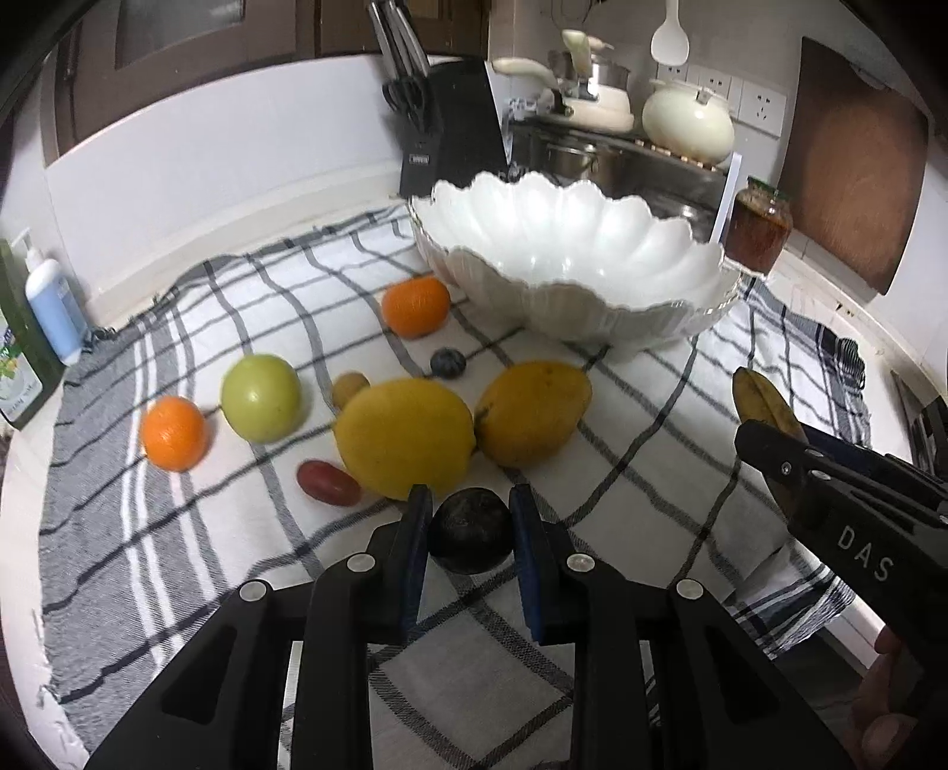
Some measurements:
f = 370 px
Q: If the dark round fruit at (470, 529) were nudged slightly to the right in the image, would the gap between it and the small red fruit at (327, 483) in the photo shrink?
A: no
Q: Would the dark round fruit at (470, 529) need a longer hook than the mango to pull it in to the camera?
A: no
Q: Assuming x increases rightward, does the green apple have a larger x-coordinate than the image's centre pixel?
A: no
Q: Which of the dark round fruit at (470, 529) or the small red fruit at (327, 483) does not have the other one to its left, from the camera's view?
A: the small red fruit
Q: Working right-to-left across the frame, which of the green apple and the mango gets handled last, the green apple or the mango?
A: the green apple
